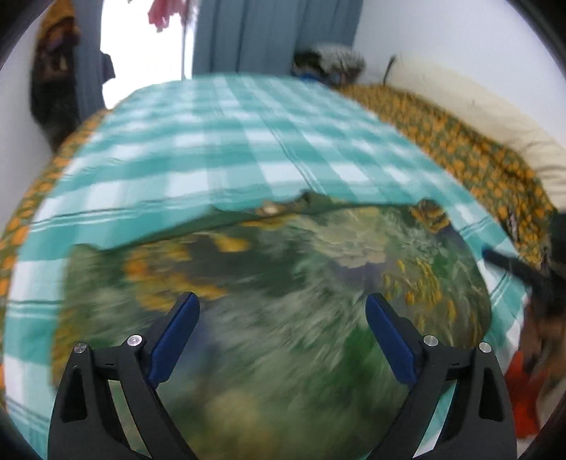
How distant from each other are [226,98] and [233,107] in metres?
0.135

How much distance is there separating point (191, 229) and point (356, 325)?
0.188m

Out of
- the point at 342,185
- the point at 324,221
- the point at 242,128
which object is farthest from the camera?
the point at 242,128

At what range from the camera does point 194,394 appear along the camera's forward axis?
11.7 cm

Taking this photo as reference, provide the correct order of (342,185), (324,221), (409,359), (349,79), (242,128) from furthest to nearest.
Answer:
(349,79)
(242,128)
(342,185)
(324,221)
(409,359)

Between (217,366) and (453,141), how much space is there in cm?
113.5

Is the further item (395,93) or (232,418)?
(395,93)

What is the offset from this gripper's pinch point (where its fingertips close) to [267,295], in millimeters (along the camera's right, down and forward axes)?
(-12, 16, 53)

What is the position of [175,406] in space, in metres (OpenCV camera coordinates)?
(-0.075, 0.121, 0.106)

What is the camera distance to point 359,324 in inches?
6.70

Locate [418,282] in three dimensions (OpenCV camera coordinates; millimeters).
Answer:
(152, 51, 204)

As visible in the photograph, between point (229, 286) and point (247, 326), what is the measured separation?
4.0cm

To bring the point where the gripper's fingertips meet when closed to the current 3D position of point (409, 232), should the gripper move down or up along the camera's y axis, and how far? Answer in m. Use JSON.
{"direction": "up", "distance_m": 0.040}

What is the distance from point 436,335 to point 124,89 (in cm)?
311.1

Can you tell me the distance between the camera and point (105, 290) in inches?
6.39

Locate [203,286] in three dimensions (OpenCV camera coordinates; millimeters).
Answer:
(-69, 45, 182)

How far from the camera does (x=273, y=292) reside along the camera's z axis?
18.5 centimetres

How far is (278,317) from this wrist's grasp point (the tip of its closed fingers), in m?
0.052

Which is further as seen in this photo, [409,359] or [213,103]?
[213,103]

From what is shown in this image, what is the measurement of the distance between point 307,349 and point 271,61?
2.273 m

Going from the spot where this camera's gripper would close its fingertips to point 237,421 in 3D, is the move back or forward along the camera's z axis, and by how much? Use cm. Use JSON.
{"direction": "back", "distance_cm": 2.4}

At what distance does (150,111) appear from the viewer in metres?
0.590

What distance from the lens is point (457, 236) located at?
26.5 cm

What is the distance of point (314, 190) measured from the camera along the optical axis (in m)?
0.388

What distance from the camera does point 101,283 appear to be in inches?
6.56

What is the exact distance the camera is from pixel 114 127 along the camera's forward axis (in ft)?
1.613

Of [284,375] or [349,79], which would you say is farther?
[349,79]
